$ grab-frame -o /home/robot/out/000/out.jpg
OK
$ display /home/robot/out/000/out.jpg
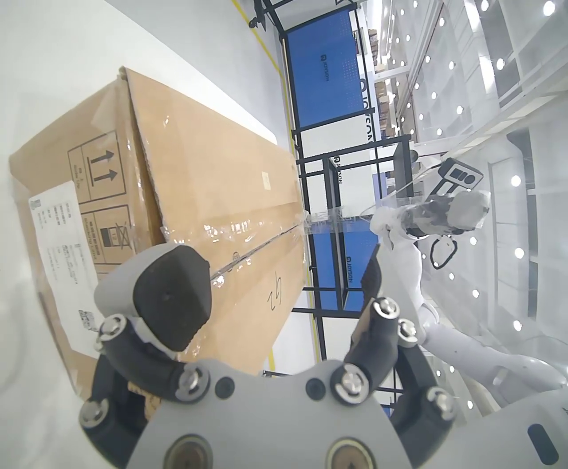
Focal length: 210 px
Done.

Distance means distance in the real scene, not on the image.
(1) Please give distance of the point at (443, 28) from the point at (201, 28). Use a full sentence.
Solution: A string stretched from the point at (443, 28) to the point at (201, 28) would measure 4.42 m.
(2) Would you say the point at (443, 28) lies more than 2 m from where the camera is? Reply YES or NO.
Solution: YES
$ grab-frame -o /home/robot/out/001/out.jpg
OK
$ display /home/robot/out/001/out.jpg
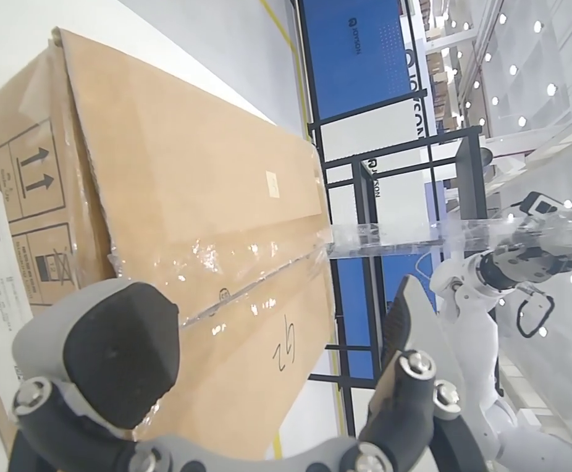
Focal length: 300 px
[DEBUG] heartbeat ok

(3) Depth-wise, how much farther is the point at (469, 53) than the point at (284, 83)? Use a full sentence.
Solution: In this image, the point at (469, 53) is behind the point at (284, 83) by roughly 1.80 m.
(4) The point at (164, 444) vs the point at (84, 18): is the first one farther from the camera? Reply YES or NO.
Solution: NO
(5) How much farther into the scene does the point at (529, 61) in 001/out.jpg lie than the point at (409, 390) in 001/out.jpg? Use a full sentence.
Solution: The point at (529, 61) in 001/out.jpg sits deeper in the scene than the point at (409, 390) in 001/out.jpg, by 3.97 m.
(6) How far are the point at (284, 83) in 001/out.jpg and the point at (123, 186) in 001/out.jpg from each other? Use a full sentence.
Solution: The distance separating the point at (284, 83) in 001/out.jpg and the point at (123, 186) in 001/out.jpg is roughly 2.97 m.
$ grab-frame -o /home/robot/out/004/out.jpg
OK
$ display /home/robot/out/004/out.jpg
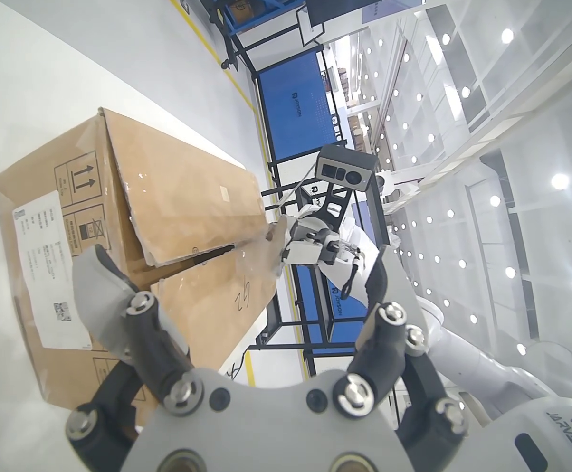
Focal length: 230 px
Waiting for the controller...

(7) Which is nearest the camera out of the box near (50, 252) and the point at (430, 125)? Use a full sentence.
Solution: Weighing the box near (50, 252) against the point at (430, 125) for camera distance, the nearer is the box near (50, 252).
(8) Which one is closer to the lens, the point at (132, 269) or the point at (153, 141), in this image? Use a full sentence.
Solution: Comparing how far the point at (132, 269) and the point at (153, 141) are from the camera, the nearer is the point at (132, 269).
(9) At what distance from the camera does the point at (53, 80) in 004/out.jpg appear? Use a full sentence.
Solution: The camera sees the point at (53, 80) in 004/out.jpg at a depth of 0.24 m.
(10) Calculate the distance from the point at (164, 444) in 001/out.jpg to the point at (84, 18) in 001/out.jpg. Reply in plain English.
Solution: Straight-line distance, the point at (164, 444) in 001/out.jpg to the point at (84, 18) in 001/out.jpg: 0.38 m.
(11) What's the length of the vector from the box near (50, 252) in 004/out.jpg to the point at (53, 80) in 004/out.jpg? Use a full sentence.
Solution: Taking depth into account, the box near (50, 252) in 004/out.jpg and the point at (53, 80) in 004/out.jpg are 0.24 m apart.
